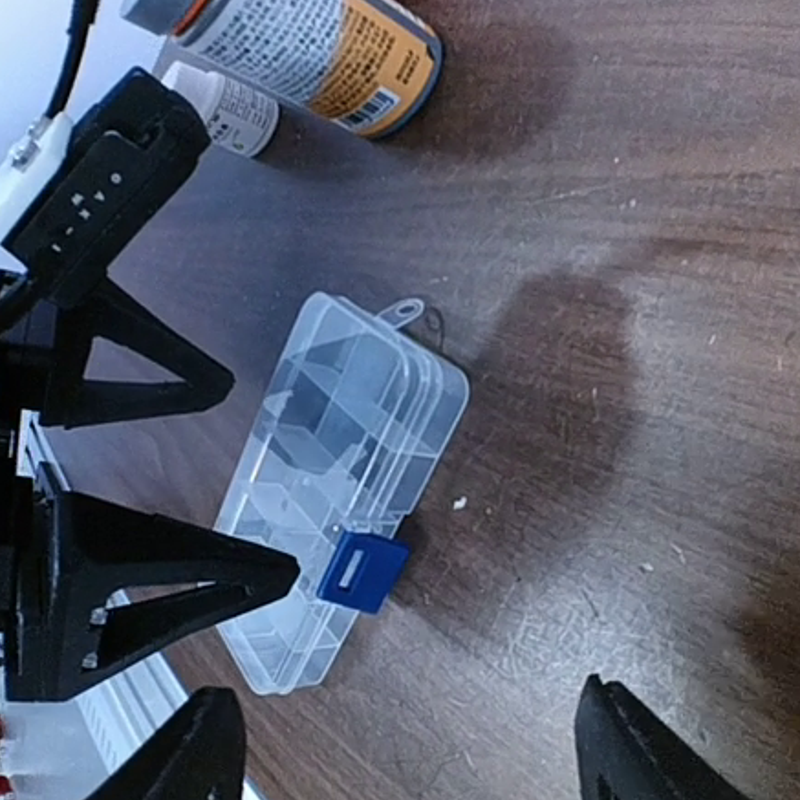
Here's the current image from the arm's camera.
The gripper's remaining advance to be level with the blue latch seen at (x=367, y=564) is 7.5 cm.
With the gripper as reference, the blue latch seen at (x=367, y=564) sits to the left.
